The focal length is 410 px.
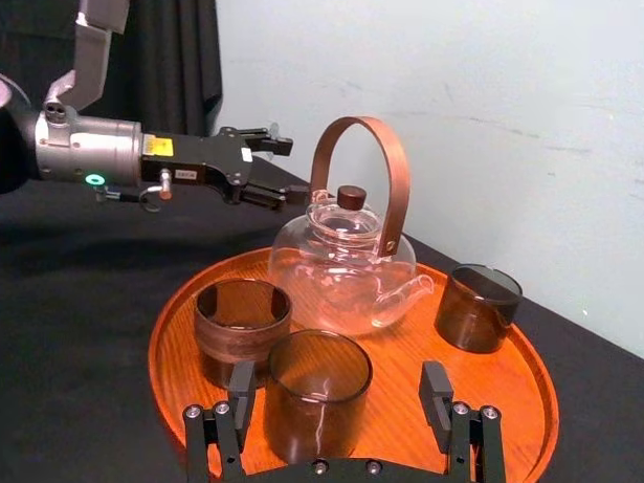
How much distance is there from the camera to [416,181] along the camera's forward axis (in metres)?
0.605

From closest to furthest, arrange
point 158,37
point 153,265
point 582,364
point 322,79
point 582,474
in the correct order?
1. point 582,474
2. point 582,364
3. point 153,265
4. point 322,79
5. point 158,37

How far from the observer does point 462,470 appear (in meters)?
0.135

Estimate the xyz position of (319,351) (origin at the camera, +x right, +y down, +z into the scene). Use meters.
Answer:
(-0.001, 0.079, 0.294)

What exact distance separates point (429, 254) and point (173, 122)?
2.400 ft

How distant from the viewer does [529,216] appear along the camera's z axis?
1.588 ft

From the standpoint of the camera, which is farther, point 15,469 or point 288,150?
point 288,150

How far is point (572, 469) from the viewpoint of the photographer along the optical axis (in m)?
0.278

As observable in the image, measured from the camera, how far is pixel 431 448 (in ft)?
0.914

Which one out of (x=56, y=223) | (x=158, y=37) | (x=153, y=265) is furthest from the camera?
(x=158, y=37)

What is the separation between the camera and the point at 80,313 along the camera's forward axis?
0.372m

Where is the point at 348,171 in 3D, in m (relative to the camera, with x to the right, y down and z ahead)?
(0.045, -0.121, 0.716)

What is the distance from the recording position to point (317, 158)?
414 mm

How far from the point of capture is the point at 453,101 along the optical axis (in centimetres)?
53.3

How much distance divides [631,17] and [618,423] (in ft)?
1.173

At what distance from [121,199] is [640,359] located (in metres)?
0.533

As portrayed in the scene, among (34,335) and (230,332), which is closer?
(230,332)

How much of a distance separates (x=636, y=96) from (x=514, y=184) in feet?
0.464

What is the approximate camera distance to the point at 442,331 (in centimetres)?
39.2

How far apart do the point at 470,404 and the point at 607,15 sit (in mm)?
383

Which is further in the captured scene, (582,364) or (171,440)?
(582,364)

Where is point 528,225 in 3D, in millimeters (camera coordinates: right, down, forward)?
(245, -19, 487)

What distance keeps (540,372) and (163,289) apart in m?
0.360
